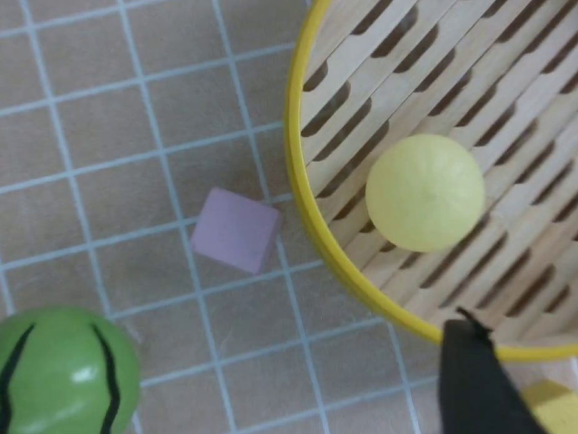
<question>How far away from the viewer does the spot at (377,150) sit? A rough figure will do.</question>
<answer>roughly 29 centimetres</answer>
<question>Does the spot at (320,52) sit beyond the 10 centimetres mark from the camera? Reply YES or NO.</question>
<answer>YES</answer>
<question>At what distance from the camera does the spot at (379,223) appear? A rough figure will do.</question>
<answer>roughly 27 centimetres</answer>
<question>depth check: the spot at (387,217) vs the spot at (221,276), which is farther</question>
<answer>the spot at (221,276)</answer>
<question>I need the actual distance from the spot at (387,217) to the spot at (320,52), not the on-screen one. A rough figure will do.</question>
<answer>roughly 9 centimetres</answer>
